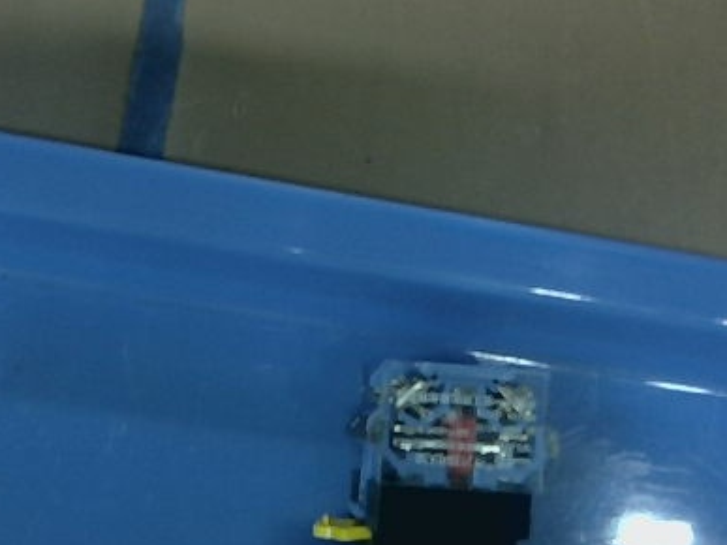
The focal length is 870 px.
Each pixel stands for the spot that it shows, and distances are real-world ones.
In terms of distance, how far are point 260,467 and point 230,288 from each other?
0.132 ft

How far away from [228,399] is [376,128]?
6.9 centimetres

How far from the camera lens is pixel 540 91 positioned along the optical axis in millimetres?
207

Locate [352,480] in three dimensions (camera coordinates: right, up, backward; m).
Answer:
(-0.002, -0.045, -0.189)

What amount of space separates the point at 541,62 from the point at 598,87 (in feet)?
0.047

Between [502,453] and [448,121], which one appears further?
[448,121]

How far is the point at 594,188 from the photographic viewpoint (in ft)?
0.679

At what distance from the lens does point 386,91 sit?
0.657 ft

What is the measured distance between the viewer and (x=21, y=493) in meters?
0.179

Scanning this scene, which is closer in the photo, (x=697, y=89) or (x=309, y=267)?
(x=309, y=267)

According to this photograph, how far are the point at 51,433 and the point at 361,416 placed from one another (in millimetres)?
67

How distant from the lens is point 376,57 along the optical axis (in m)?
0.201

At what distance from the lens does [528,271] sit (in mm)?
171

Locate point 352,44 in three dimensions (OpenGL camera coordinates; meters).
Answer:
(-0.003, 0.051, -0.200)

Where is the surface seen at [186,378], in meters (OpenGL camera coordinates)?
(-0.038, -0.023, -0.186)

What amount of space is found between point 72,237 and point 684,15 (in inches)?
5.87

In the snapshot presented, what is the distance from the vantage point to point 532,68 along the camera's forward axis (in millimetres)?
207

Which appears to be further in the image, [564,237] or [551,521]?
[551,521]

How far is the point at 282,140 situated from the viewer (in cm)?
19.5

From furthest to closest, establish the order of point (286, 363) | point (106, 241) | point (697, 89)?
1. point (697, 89)
2. point (286, 363)
3. point (106, 241)

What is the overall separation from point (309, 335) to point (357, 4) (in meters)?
0.076

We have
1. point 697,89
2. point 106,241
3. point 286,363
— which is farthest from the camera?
point 697,89

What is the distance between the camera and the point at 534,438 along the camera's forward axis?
0.558 ft
